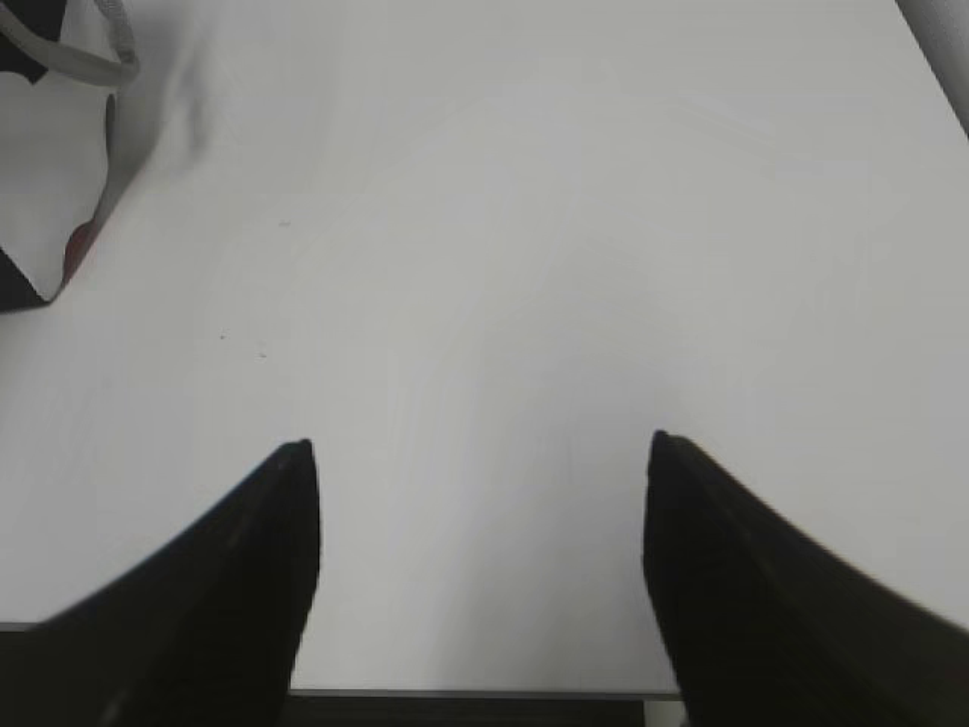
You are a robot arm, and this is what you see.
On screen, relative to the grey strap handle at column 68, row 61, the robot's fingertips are lower.
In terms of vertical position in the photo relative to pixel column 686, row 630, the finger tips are further up.
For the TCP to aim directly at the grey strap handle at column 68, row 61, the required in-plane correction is 20.6 cm to the left and 4.3 cm up.
